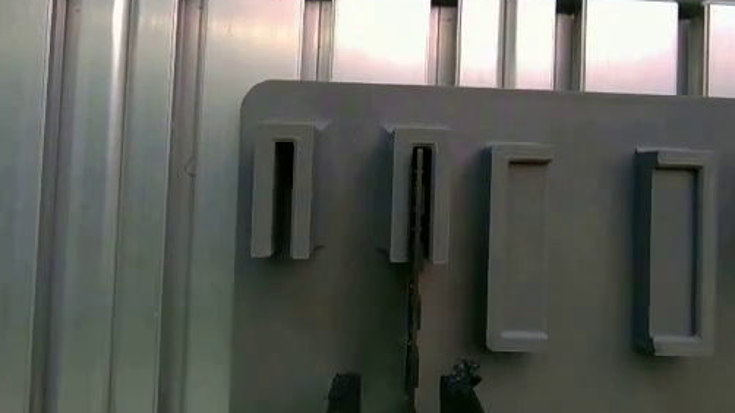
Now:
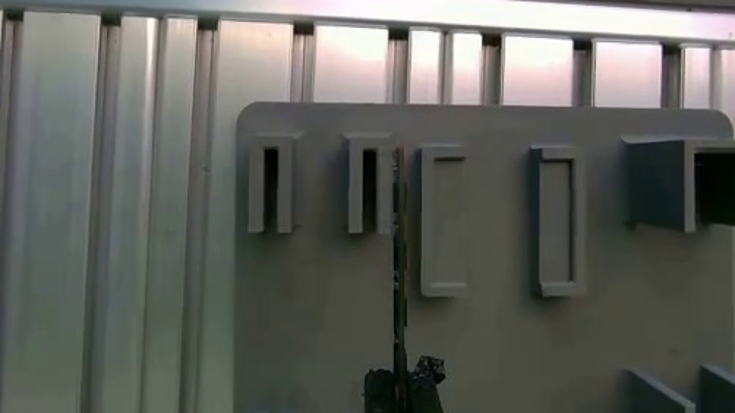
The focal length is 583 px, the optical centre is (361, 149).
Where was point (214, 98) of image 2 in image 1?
[202, 81]
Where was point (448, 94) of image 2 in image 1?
[510, 75]
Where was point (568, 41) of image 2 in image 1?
[672, 5]
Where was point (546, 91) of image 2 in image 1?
[641, 72]
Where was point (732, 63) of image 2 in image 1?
out of view
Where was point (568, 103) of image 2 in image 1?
[674, 89]
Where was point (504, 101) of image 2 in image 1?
[587, 86]
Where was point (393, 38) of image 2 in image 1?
[436, 3]
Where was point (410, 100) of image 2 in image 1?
[462, 82]
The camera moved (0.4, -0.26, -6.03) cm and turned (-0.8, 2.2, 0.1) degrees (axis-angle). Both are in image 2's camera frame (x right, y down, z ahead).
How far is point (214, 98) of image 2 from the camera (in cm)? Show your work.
Same point in image 1: (202, 81)
Lens distortion: small
Without the rotation = (202, 81) rotated by (0.8, -2.2, -0.1) degrees = (177, 72)
Disparity in x = 177 - 214 = -37 px
Pixels from centre = 177 - 361 = -184 px
Depth = (focal length * move right - pixels from centre * move ahead) / disparity = (583 * 0.4 - (-184) * (-6.03)) / (-37) = (233.2 - 1109.52) / (-37) = -876.32 / (-37) = 23.7 cm
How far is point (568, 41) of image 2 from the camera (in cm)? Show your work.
Same point in image 1: (672, 5)
Lens distortion: small
Without the rotation = (672, 5) rotated by (0.8, -2.2, -0.1) degrees = (645, -1)
Disparity in x = 645 - 568 = 77 px
Pixels from centre = 645 - 361 = 284 px
Depth = (focal length * move right - pixels from centre * move ahead) / disparity = (583 * 0.4 - 284 * (-6.03)) / 77 = (233.2 - (-1712.52)) / 77 = 1945.72 / 77 = 25.3 cm
